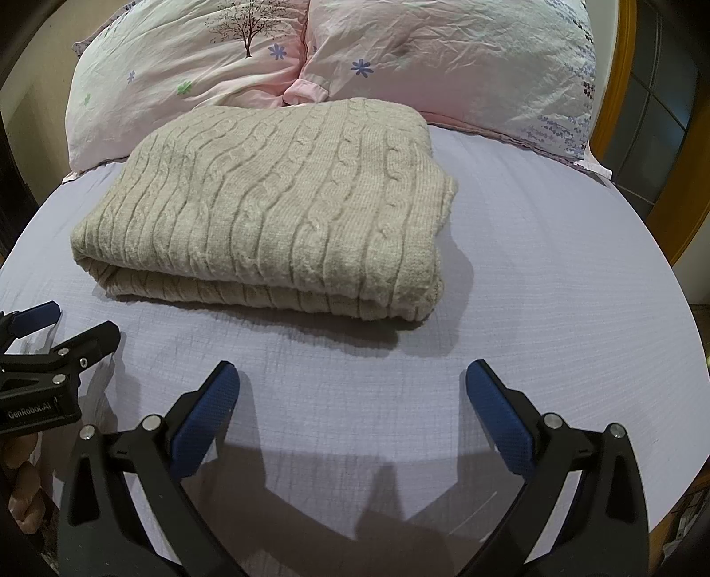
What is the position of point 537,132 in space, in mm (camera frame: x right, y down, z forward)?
(230, -204, 244)

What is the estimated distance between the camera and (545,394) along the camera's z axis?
96 millimetres

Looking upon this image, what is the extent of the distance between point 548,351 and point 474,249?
7.2cm

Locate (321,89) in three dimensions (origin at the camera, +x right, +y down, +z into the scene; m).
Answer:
(-0.042, -0.240, 0.253)

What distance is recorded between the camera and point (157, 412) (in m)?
0.088

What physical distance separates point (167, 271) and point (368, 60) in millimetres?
289

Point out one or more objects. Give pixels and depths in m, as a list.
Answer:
- bed sheet [554,275]: 0.138 m

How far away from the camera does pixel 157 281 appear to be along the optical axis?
0.116 meters

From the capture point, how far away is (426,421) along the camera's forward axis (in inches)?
3.68

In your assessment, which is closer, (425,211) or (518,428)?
(518,428)

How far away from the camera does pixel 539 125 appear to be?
0.769 ft

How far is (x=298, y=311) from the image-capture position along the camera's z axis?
0.401 ft

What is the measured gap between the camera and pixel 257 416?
0.307 ft

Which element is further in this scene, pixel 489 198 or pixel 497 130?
pixel 497 130

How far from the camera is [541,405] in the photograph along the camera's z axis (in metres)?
0.093

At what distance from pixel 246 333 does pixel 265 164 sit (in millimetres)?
80

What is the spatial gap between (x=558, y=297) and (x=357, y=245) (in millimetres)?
127

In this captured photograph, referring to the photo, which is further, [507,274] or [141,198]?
[507,274]
